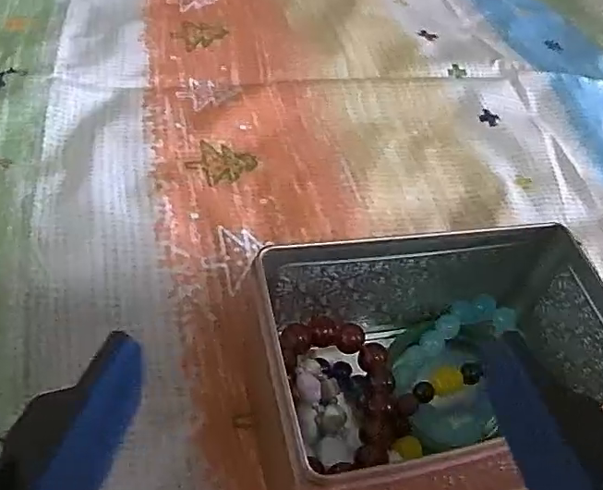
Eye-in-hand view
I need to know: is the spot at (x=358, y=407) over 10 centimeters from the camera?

yes

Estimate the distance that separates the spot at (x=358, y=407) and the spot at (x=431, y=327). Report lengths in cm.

5.7

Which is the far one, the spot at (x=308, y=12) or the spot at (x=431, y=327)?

spot at (x=308, y=12)

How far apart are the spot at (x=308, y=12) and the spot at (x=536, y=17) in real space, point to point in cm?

25.8

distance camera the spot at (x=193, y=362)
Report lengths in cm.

24.0

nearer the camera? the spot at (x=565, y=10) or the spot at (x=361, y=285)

spot at (x=361, y=285)

